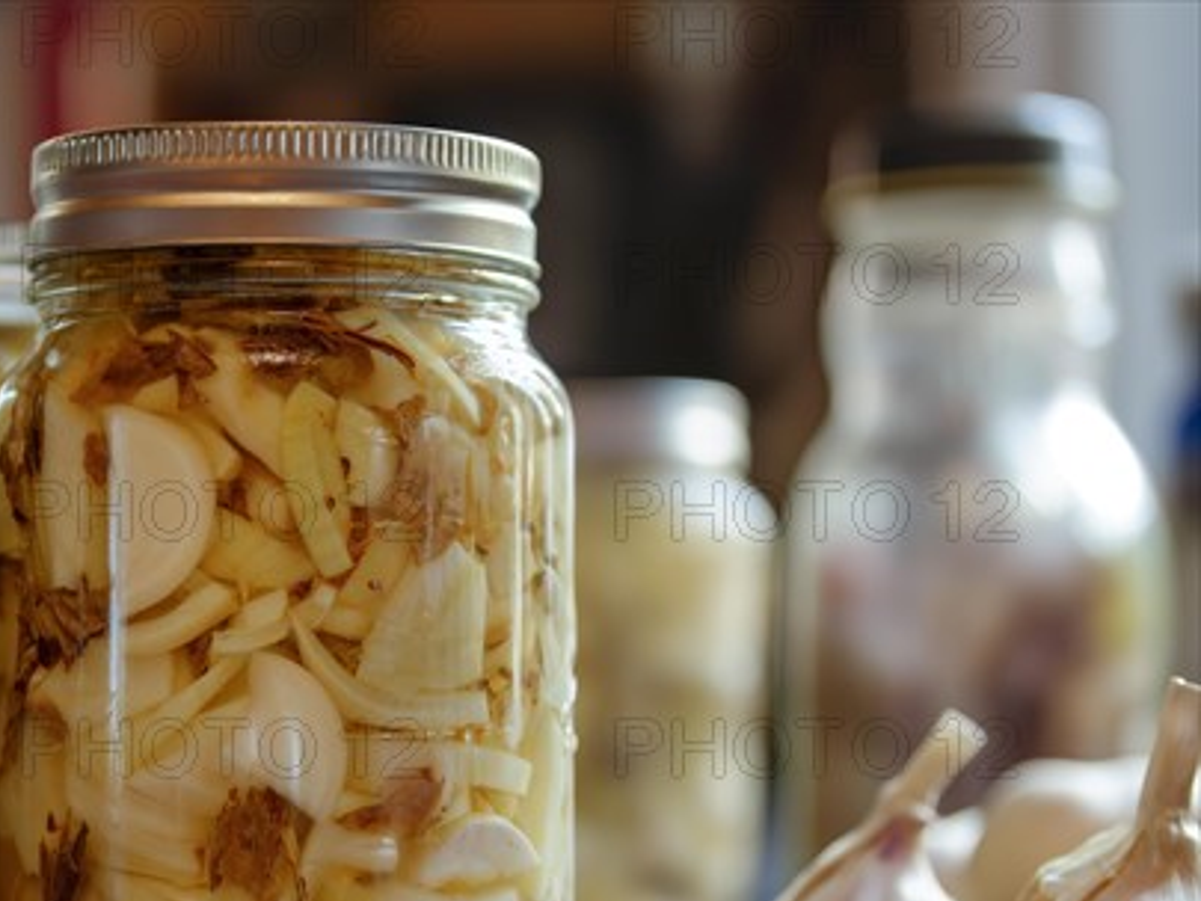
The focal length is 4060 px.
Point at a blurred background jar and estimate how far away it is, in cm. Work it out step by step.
Location: (968, 469)
Opposite edges: (944, 807), (991, 108)
Size in pixels = √((991 − 944)² + (807 − 108)²) = 701 px
True size ≈ 14.8 cm
Depth = focal length × true size / size in pixels = 4060 × 14.8 / 701 = 85.7 cm
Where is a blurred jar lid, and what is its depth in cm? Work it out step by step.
Location: (980, 149)
Opposite edges: (834, 152), (1107, 146)
Size in pixels = √((1107 − 834)² + (152 − 146)²) = 273 px
True size ≈ 5.8 cm
Depth = focal length × true size / size in pixels = 4060 × 5.8 / 273 = 86.3 cm
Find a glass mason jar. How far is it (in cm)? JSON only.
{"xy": [283, 641], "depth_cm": 55.2}
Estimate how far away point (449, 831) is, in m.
0.560
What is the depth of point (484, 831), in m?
0.563
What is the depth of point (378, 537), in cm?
55.5
